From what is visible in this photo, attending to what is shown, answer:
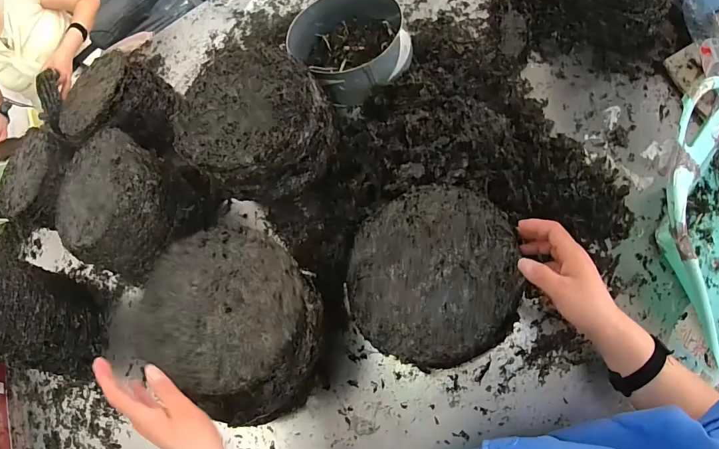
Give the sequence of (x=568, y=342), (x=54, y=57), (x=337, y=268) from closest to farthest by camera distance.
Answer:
(x=568, y=342), (x=337, y=268), (x=54, y=57)

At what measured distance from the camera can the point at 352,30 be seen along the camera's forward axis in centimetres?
68.9

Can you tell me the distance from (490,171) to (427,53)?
250mm

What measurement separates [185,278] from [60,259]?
59.1cm

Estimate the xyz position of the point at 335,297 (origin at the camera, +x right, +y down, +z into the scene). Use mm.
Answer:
(-30, 98, 544)

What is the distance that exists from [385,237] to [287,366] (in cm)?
18.4

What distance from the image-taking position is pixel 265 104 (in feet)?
1.645

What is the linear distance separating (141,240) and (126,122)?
10.13 inches

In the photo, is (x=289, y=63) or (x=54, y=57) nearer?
(x=289, y=63)

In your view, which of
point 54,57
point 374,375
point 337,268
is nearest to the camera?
point 374,375

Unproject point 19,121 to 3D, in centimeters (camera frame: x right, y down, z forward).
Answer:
(-168.9, -50.9, 148.5)

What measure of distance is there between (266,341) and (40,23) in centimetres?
114.3

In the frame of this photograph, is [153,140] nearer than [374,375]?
No

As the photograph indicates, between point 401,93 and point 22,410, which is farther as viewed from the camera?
point 22,410

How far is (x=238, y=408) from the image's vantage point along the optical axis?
40.4 centimetres

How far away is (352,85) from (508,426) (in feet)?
1.740

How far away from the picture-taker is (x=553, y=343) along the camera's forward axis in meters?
0.450

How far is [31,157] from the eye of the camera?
2.060 ft

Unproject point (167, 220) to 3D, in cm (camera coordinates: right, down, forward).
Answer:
(-28.6, -0.4, 56.7)

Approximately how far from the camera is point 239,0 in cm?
86.6

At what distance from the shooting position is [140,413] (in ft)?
1.004

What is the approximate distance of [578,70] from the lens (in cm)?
55.7

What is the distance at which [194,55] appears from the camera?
33.08 inches
